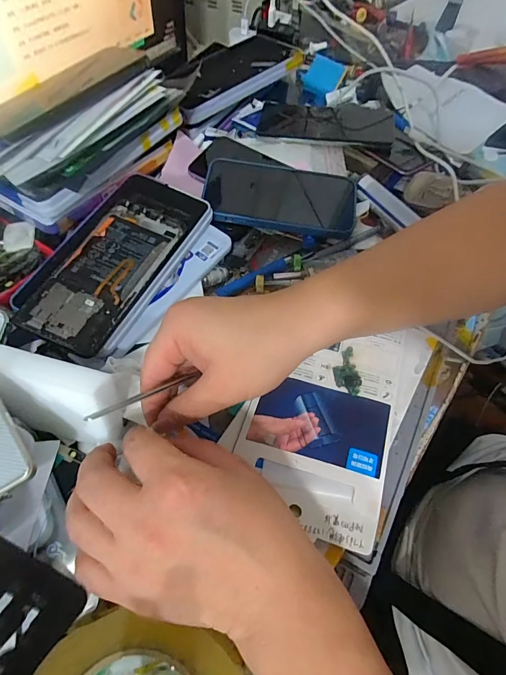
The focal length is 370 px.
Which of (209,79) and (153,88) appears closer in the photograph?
(153,88)

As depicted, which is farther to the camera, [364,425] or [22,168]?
[22,168]

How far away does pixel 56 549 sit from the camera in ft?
0.67

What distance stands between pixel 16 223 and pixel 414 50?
68.5 centimetres

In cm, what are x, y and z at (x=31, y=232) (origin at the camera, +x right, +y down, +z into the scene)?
(-21.6, -9.9, 37.6)

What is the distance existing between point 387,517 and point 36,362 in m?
0.27

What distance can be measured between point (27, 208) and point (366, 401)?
0.35 meters

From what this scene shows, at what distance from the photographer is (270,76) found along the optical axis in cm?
50.5

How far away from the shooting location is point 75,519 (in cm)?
18.3

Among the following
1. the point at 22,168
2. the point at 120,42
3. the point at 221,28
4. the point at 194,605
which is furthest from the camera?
the point at 221,28

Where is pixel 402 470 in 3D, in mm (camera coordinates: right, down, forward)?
(118, 107, 286)

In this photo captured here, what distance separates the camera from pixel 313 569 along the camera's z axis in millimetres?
180

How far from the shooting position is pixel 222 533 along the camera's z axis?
16.8 centimetres

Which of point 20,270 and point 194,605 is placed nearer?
point 194,605

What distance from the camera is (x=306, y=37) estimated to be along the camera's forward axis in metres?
0.72

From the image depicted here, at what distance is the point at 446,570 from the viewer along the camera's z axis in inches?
13.27

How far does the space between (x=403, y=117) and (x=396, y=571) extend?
56.5cm

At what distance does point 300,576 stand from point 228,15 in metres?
0.80

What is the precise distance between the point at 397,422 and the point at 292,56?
1.555ft

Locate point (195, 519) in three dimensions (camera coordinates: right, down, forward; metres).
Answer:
(-0.027, 0.085, 0.166)

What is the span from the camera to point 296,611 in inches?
6.58

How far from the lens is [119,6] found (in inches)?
17.39

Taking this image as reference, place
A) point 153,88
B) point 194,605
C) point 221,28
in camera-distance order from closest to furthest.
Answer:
1. point 194,605
2. point 153,88
3. point 221,28
